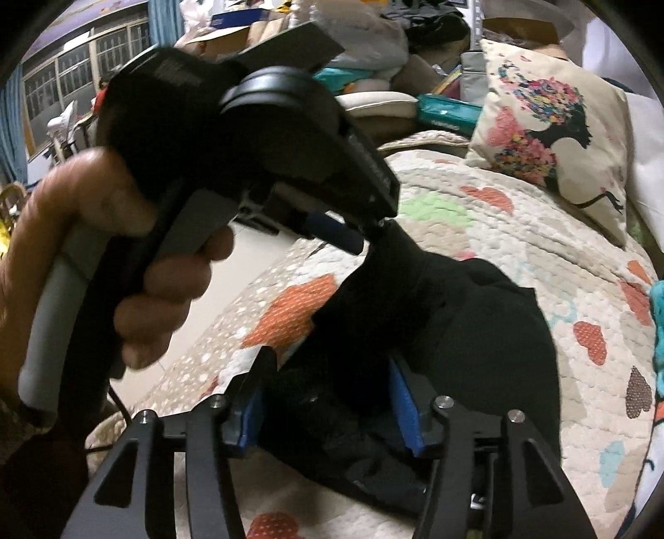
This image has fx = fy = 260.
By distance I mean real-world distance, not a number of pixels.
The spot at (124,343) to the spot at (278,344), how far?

13.7 cm.

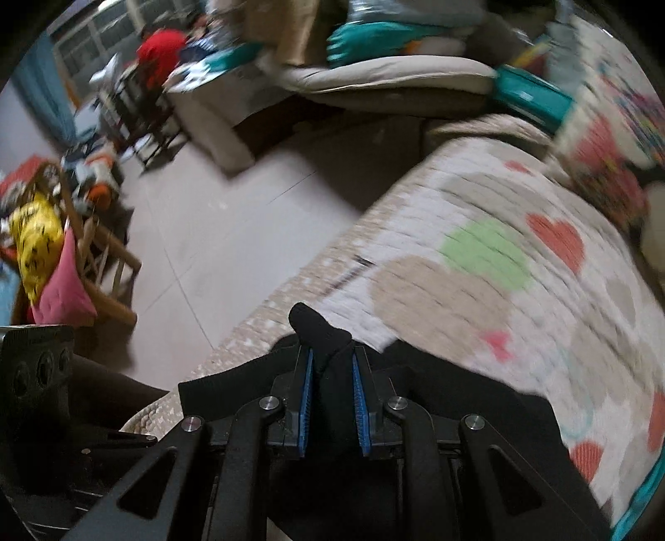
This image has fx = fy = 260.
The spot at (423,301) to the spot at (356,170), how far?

75.4 cm.

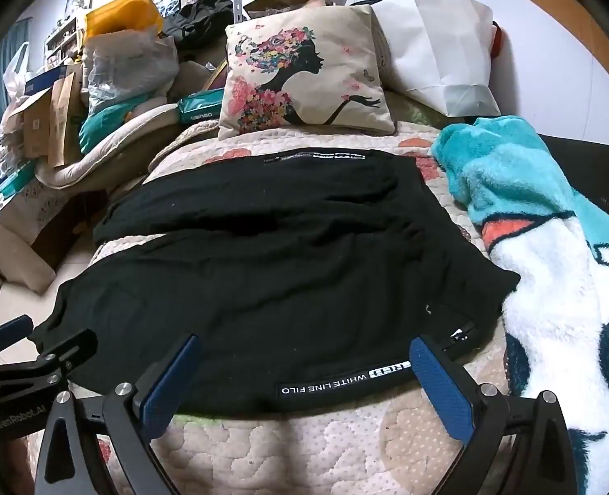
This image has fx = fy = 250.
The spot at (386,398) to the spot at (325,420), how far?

4.2 cm.

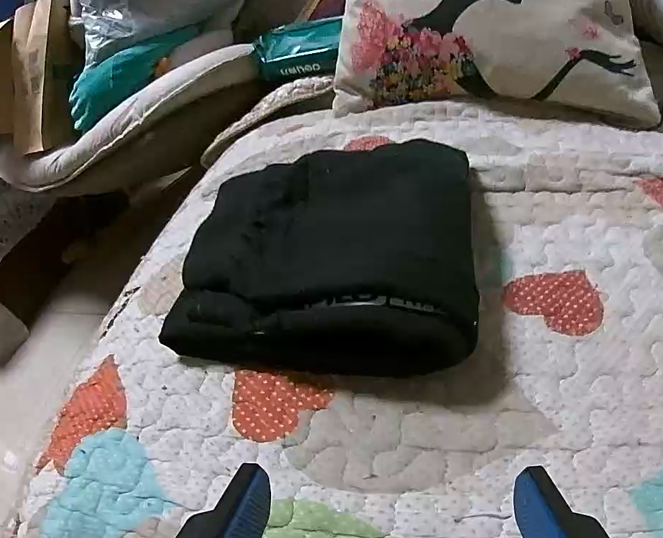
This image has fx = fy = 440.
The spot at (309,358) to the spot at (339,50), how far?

43.4 cm.

